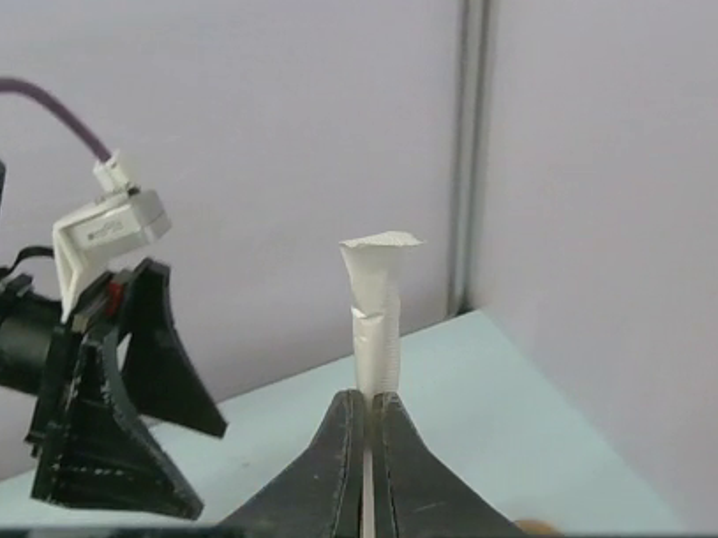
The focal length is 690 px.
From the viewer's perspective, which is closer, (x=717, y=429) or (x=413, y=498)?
(x=413, y=498)

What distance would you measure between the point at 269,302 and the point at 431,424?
0.244 metres

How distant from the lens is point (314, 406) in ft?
2.697

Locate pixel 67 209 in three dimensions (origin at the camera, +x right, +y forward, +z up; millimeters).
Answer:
(-283, 682, 58)

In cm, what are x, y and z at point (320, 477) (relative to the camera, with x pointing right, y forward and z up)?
(-0.5, 9.4, -2.9)

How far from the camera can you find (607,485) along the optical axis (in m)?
0.710

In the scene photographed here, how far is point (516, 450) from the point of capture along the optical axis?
2.481 feet

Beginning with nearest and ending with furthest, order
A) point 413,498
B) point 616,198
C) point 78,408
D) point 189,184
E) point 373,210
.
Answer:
point 413,498
point 78,408
point 616,198
point 189,184
point 373,210

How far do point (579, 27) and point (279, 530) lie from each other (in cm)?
63.4

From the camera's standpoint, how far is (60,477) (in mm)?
354

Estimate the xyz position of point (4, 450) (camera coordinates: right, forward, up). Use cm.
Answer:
(-41.8, 80.2, -21.4)

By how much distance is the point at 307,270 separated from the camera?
842 millimetres

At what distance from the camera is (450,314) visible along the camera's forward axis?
979mm

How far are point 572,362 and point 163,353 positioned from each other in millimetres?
498

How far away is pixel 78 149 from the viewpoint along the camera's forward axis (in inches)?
25.85

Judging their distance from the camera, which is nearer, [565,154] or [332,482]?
[332,482]

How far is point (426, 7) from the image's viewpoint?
72.2 cm

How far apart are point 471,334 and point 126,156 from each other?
0.483 meters

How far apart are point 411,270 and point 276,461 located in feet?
1.006

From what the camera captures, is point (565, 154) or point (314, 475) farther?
point (565, 154)

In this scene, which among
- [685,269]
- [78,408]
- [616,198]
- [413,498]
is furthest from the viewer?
[616,198]

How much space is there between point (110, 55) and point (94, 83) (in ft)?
0.096

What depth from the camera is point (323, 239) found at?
82.8 centimetres
